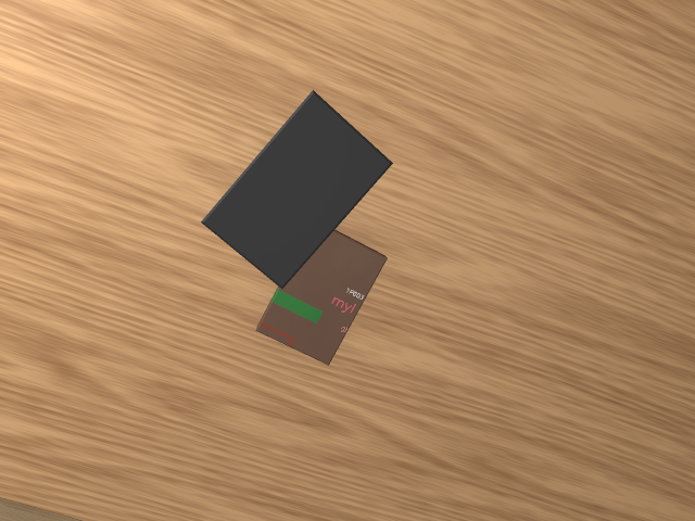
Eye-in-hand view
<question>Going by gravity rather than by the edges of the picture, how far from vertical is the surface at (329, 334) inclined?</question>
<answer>90 deg</answer>
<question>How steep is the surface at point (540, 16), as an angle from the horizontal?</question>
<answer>0 deg</answer>
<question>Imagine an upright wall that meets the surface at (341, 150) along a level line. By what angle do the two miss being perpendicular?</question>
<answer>0 deg</answer>
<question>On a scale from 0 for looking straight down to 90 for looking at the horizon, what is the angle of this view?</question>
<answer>12 deg</answer>
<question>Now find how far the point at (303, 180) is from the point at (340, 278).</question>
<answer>182 millimetres</answer>
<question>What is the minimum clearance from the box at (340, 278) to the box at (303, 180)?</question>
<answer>8 millimetres</answer>
